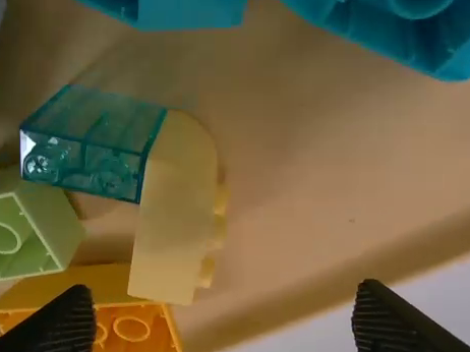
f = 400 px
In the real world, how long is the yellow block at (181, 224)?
Around 5.5 centimetres.

